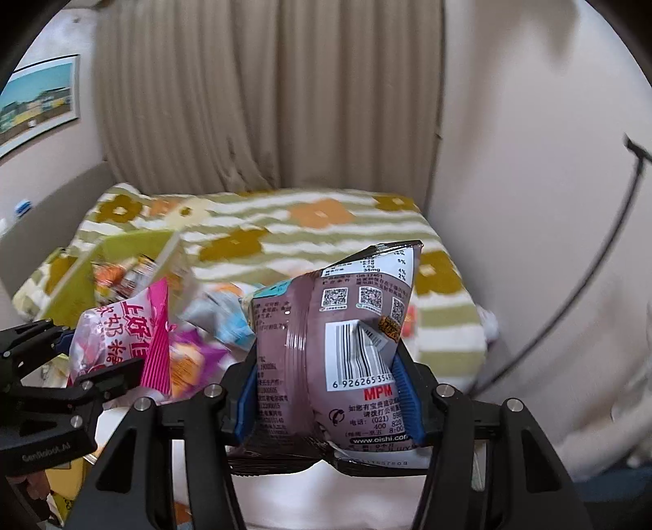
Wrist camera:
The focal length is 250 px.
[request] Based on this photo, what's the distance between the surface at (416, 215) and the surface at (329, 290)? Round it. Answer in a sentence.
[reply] The actual distance between the surface at (416, 215) and the surface at (329, 290) is close to 1.11 m.
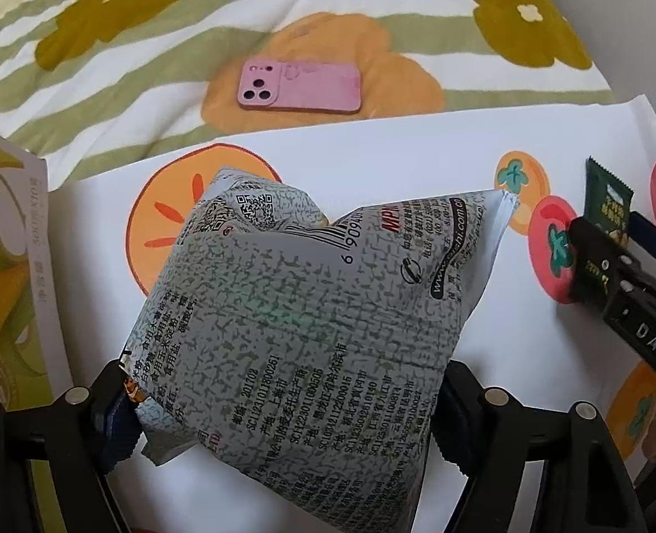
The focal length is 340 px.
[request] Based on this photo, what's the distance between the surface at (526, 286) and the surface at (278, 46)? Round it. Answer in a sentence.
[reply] The actual distance between the surface at (526, 286) and the surface at (278, 46) is close to 0.39 m.
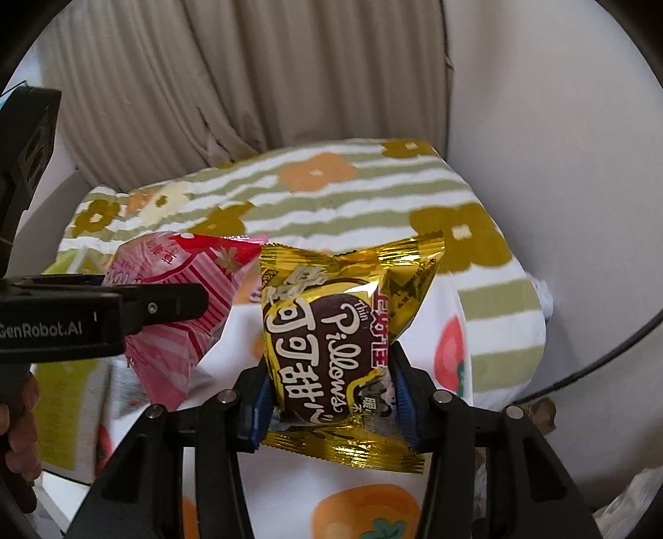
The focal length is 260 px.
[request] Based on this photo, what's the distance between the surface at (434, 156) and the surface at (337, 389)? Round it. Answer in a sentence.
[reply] The actual distance between the surface at (434, 156) and the surface at (337, 389) is close to 0.96 m.
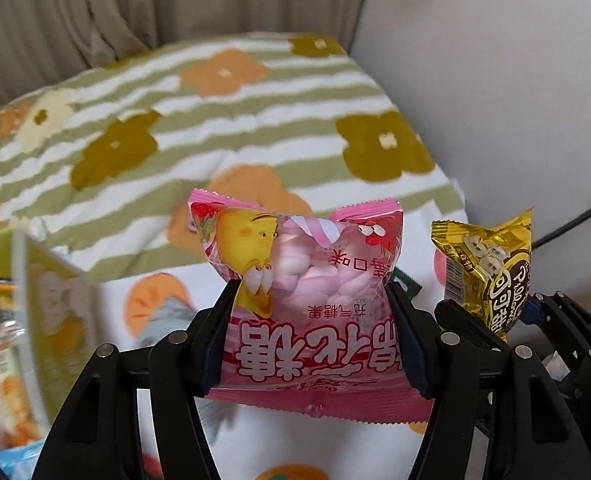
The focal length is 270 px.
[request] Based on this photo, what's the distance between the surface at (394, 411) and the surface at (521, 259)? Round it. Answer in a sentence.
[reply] The actual distance between the surface at (394, 411) and the surface at (521, 259) is close to 0.16 m.
